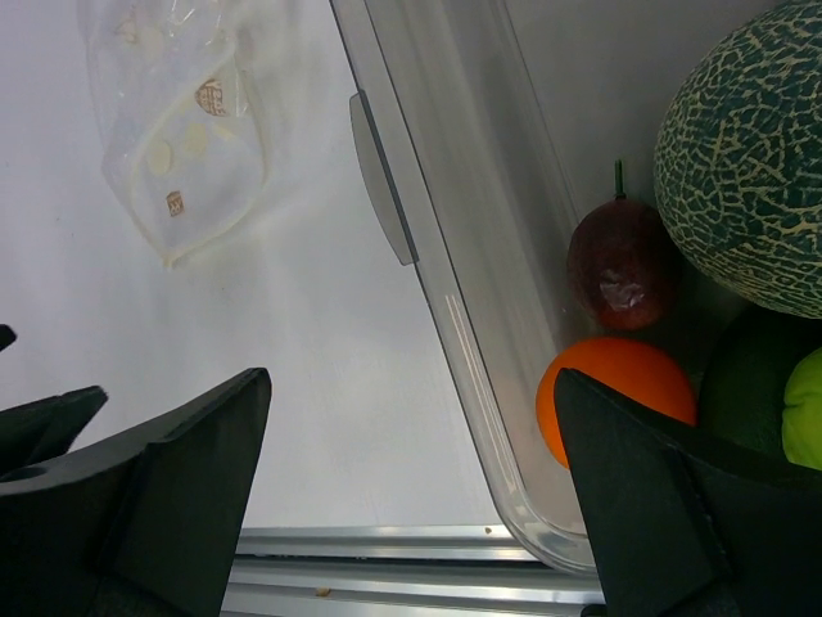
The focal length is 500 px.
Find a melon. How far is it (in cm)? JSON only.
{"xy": [737, 160], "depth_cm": 16.4}
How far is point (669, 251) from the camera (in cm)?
23.5
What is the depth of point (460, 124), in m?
0.318
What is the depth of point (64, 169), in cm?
51.1
